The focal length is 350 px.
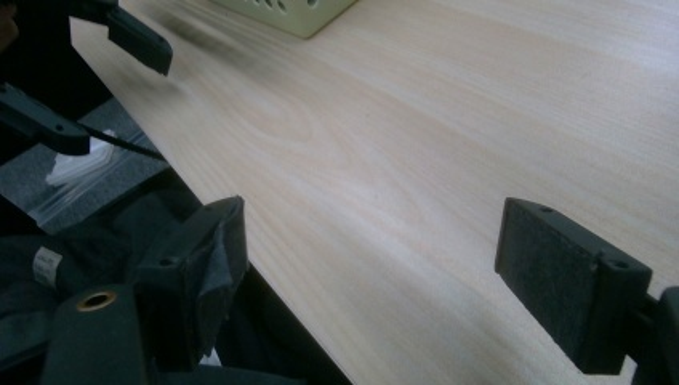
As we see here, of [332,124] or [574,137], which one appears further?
[332,124]

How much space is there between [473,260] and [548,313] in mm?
55

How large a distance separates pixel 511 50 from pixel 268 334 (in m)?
0.22

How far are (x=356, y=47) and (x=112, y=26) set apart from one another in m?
0.15

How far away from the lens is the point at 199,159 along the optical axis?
197 mm

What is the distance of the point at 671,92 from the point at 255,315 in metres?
0.25

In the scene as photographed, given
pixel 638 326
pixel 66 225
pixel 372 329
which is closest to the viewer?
pixel 638 326

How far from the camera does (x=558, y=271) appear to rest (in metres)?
0.07

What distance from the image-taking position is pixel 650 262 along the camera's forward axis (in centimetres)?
11.8

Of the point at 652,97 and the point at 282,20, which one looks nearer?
the point at 652,97

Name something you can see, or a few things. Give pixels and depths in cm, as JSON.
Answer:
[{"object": "basket", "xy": [297, 16], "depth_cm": 21.8}]

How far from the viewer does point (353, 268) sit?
0.14m

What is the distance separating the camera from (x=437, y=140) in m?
0.17

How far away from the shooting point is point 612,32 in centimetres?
17.7

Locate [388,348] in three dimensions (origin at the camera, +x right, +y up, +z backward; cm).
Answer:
(1.8, -5.5, -12.2)

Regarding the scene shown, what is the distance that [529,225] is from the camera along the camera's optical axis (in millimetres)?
84

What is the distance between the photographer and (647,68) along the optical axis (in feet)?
0.53

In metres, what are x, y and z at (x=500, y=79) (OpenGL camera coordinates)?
(0.083, 0.058, -0.178)
